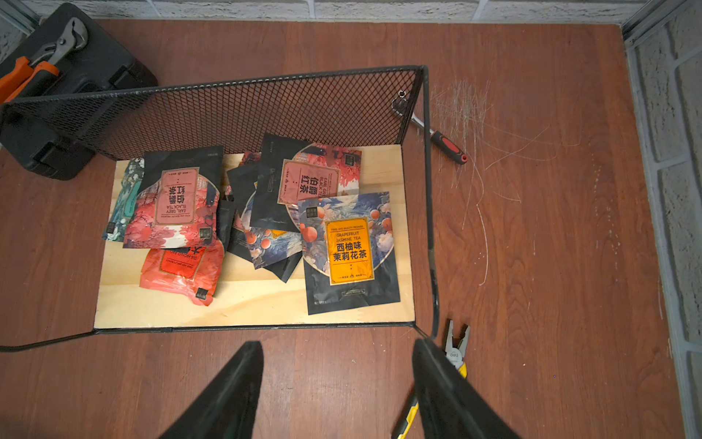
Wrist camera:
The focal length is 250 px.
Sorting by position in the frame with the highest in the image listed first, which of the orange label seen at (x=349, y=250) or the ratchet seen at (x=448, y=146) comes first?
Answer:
The ratchet.
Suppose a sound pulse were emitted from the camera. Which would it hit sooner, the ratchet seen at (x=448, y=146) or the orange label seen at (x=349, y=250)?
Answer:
The orange label.
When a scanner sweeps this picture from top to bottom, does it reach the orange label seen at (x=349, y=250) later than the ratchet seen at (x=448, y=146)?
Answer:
Yes.
